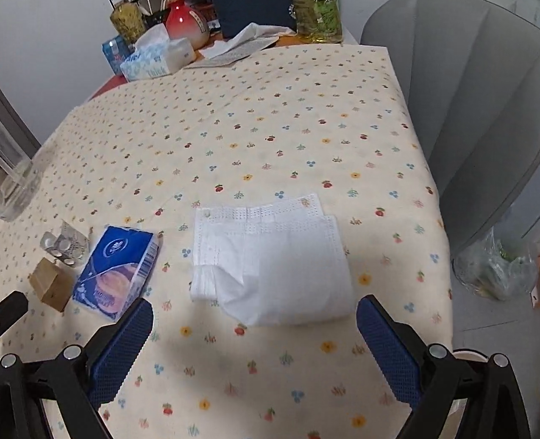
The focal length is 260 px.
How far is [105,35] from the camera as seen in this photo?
2.236 feet

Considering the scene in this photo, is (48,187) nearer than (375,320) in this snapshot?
No

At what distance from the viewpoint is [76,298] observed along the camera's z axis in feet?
0.49

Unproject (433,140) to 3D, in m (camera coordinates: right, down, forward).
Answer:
(0.367, -0.176, 0.480)

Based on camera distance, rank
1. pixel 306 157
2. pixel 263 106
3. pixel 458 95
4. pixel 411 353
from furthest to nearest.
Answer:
pixel 458 95 > pixel 263 106 > pixel 306 157 > pixel 411 353

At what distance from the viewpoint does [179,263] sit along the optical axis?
18.1 cm

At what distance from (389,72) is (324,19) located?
0.16 metres

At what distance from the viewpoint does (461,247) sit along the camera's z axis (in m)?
0.39

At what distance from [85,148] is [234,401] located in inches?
15.83

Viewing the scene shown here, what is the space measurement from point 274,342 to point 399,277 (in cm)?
8.8

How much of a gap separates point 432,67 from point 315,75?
32.0cm

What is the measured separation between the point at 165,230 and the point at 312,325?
13.4 cm

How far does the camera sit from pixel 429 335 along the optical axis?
0.12 m

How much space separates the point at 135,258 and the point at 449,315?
0.22m

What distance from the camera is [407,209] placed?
17.6 cm

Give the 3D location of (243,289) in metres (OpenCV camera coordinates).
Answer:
(-0.015, 0.040, 0.144)

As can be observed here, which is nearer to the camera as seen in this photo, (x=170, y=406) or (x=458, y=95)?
(x=170, y=406)

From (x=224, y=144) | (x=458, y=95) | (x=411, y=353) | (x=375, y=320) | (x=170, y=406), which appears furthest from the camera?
(x=458, y=95)

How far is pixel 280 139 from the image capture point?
0.791 feet

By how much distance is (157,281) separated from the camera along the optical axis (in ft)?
0.57

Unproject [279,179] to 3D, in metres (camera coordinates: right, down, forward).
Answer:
(0.008, -0.032, 0.211)

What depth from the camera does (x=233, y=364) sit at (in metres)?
0.14

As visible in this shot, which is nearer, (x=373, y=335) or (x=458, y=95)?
(x=373, y=335)
